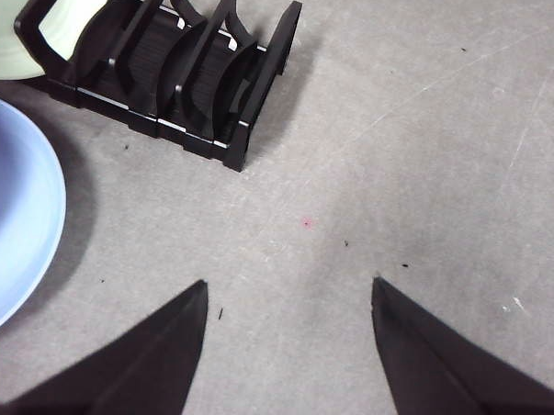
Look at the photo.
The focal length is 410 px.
<question>For this frame, decide whether the end effector is aligned with the rack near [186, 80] to within 40 millimeters. (Y/N)</question>
<answer>N.</answer>
<question>Figure out the distance from the fingertips to the blue plate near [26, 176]. Answer in a sentence.</question>
<answer>I'd put it at 264 millimeters.</answer>
<question>How much more must the gripper move forward for its fingers to be level with the rack? Tell me briefly.</question>
<answer>187 millimeters from the fingertips.</answer>
